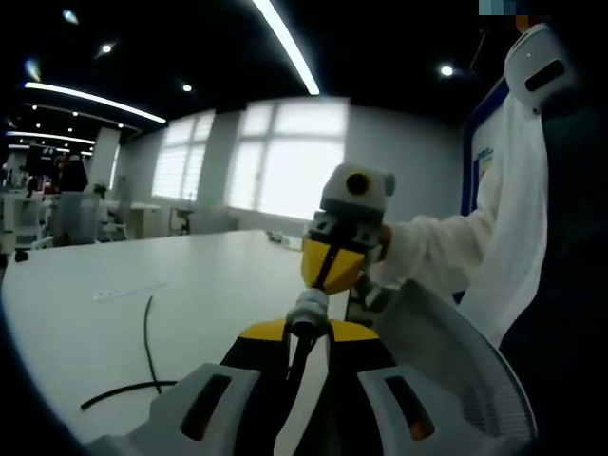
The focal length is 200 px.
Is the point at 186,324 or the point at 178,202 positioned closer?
the point at 186,324

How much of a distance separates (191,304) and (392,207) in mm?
2280

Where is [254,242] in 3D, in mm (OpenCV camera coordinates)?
(-411, 104, 1535)

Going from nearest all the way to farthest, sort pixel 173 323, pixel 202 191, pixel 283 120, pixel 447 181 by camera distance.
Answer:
1. pixel 173 323
2. pixel 447 181
3. pixel 283 120
4. pixel 202 191

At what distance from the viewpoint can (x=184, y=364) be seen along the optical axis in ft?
0.859

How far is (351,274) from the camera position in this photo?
16.8 centimetres

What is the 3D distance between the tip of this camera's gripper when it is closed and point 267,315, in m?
0.469

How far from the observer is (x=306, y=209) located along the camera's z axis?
8.434ft

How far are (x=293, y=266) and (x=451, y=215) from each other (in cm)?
215.3

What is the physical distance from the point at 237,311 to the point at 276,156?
2.431m

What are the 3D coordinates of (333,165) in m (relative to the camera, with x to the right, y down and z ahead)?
(0.341, -0.803, 2.440)

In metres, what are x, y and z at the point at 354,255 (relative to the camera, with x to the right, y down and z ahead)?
(0.042, 0.023, 0.174)

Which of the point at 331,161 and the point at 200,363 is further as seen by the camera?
the point at 331,161

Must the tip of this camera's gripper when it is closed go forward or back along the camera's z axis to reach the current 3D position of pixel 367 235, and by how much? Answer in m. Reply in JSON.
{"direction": "forward", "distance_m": 0.101}

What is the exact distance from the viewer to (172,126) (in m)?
3.036

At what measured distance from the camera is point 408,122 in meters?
2.107

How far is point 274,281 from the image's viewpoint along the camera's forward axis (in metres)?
0.810

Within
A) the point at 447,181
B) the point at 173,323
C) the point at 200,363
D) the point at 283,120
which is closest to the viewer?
the point at 200,363

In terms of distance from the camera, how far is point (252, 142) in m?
2.671

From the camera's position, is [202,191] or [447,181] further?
[202,191]

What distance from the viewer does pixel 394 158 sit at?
219.6cm

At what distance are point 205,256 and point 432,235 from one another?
990mm

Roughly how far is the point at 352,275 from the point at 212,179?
318.6 cm

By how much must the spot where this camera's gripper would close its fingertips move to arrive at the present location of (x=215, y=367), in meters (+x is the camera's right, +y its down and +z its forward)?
(-0.038, -0.006, -0.058)

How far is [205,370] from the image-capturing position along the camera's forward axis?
54 millimetres

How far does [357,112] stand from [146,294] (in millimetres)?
2759

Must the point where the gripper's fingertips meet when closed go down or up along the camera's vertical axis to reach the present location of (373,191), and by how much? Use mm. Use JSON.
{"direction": "up", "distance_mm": 104}
